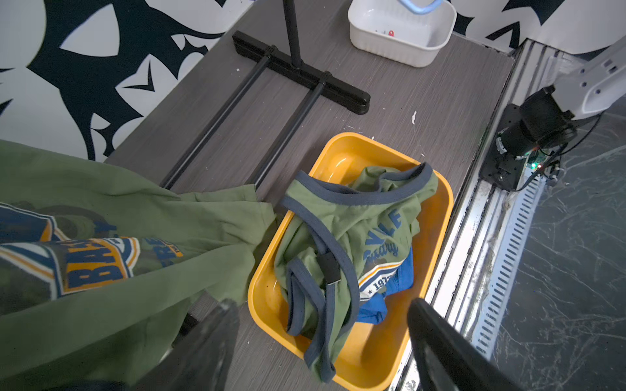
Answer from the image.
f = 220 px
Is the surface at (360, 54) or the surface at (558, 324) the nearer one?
The surface at (558, 324).
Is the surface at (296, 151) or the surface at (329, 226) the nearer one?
The surface at (329, 226).
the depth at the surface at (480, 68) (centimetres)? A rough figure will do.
56 centimetres.
